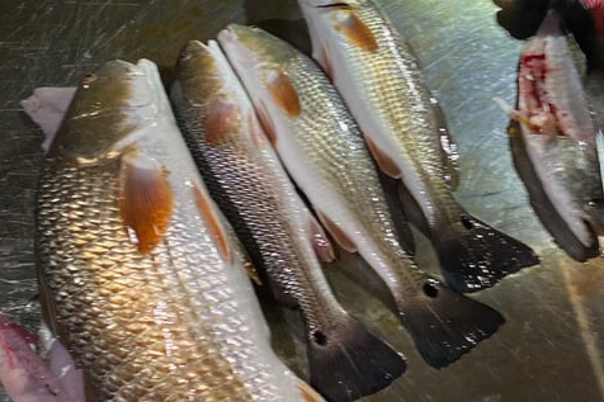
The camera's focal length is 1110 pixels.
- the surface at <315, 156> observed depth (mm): 1183
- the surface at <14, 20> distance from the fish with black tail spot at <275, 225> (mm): 448
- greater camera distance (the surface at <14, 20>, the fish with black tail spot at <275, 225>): surface at <14, 20>
